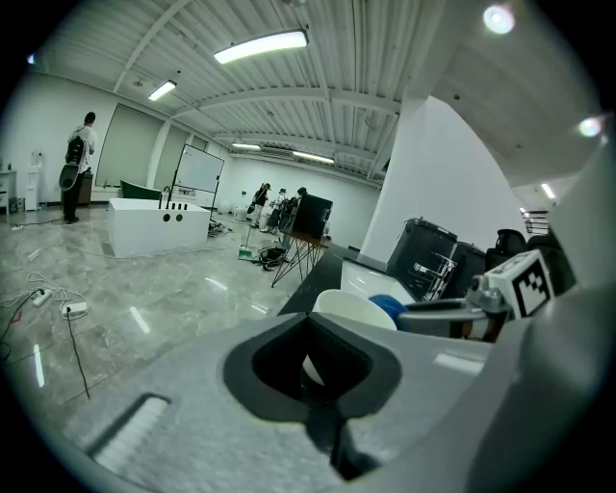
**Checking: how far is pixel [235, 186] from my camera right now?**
About 466 cm

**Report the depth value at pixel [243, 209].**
About 477 cm

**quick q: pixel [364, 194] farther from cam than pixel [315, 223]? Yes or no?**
Yes

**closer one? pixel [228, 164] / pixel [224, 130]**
Pixel [224, 130]

